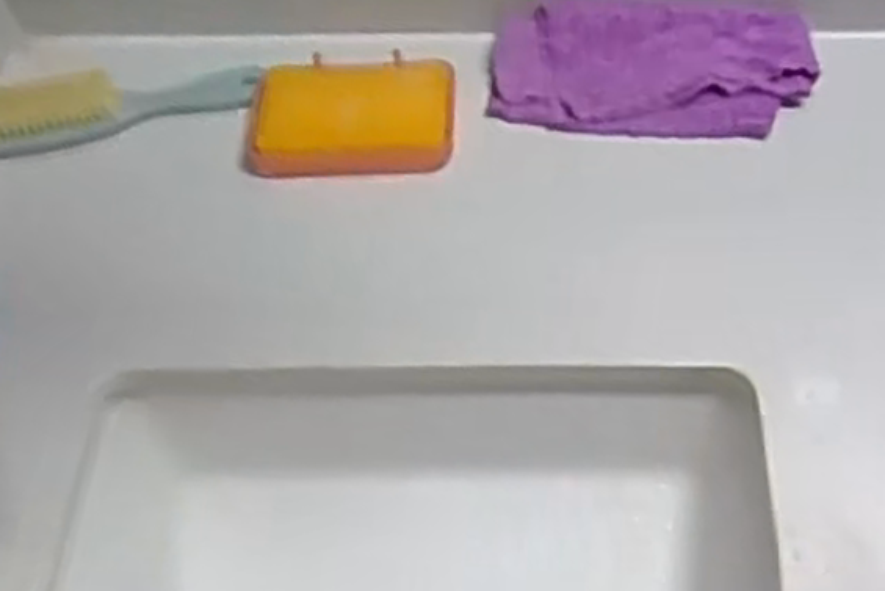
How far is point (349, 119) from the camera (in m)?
0.691
